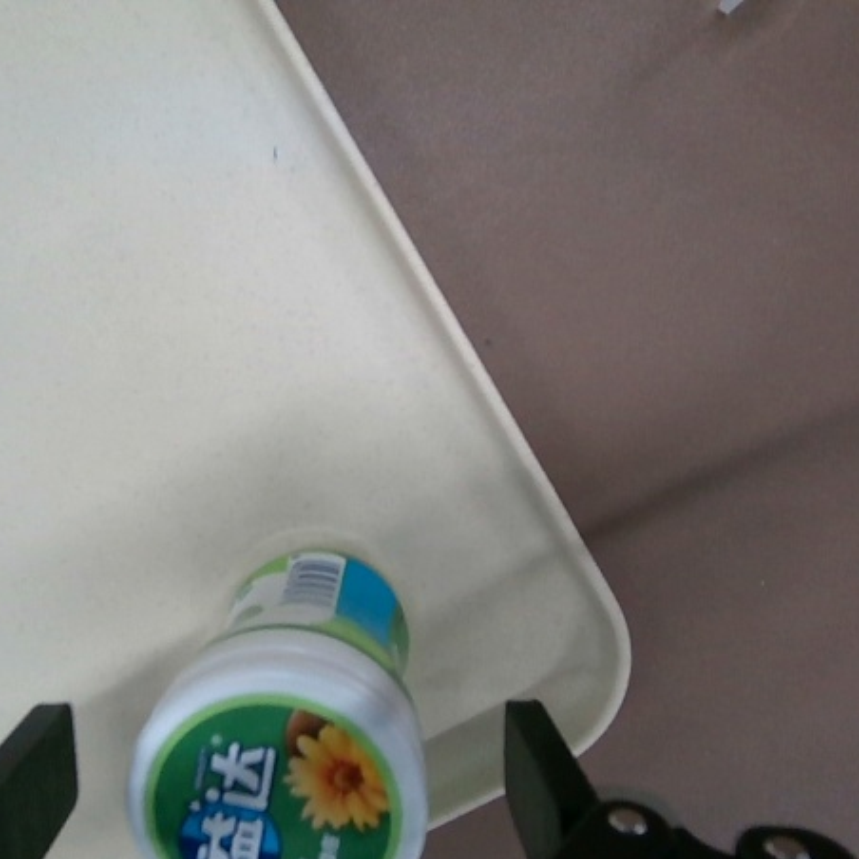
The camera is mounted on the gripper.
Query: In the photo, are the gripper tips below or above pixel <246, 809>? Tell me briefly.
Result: The gripper tips appear above pixel <246, 809> in the photo.
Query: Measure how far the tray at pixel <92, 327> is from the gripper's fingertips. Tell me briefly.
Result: The distance separating the tray at pixel <92, 327> from the fingertips is 0.113m.
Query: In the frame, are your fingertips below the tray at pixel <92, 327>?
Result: Yes.
